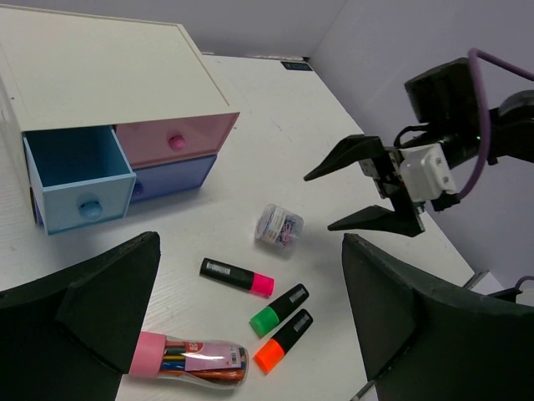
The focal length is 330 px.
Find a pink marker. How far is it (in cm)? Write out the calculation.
Pixel: (256, 283)
Edge pixels: (201, 266), (273, 288)
Apparent size = √((273 - 201)² + (288 - 266)²) = 75 px
Physical size ≈ 10.5 cm
Distance = focal length · physical size / apparent size = 330 · 10.5 / 75 = 46.2 cm
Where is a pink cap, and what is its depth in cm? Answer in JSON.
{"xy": [147, 359], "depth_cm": 32.4}
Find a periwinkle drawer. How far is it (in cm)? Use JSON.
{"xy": [168, 179], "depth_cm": 44.6}
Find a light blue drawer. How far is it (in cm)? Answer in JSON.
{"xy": [82, 202], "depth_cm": 28.9}
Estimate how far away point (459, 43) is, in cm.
69.5
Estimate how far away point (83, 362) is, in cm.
8.8
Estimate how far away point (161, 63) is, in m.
0.391
